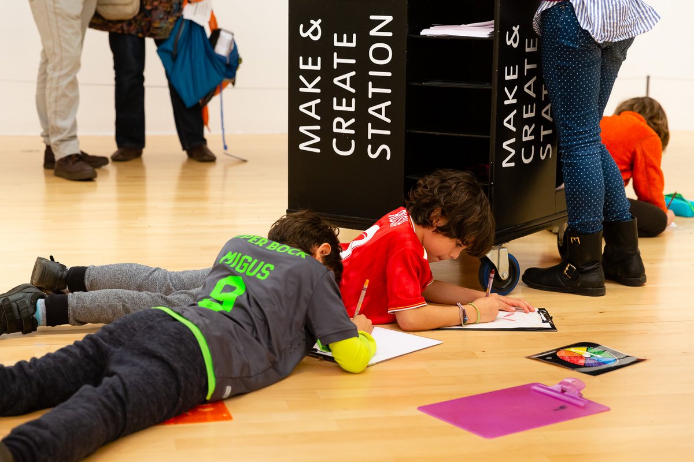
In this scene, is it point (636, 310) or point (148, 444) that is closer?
point (148, 444)

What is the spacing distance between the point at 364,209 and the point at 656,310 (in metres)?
0.91

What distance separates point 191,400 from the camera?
1.53m

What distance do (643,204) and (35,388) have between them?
2390 mm

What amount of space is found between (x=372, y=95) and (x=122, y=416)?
141 centimetres

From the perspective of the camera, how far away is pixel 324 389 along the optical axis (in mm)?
1714

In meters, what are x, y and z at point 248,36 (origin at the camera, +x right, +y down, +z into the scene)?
(-0.72, -1.42, 6.00)

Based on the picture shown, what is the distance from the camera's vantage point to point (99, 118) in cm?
585

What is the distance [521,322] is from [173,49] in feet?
10.1

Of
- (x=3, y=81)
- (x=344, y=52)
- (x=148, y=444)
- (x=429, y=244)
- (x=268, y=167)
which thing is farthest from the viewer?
(x=3, y=81)

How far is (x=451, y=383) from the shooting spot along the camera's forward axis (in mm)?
1755

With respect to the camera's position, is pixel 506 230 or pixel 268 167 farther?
pixel 268 167

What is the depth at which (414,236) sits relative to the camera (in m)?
2.08

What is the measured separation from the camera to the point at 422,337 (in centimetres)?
204

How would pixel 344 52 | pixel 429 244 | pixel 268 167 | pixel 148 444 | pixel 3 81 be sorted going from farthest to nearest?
pixel 3 81 > pixel 268 167 > pixel 344 52 > pixel 429 244 > pixel 148 444

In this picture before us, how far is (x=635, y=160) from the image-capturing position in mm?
3086

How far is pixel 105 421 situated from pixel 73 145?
10.1 ft

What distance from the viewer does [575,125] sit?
2.35 m

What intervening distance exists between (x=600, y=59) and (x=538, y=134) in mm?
295

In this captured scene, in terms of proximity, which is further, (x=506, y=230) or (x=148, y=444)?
(x=506, y=230)

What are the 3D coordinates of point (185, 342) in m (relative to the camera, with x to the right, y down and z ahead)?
(-0.30, 0.21, 1.52)

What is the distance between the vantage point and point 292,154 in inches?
108

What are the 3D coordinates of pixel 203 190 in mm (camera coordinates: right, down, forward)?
(-684, -191, 3934)
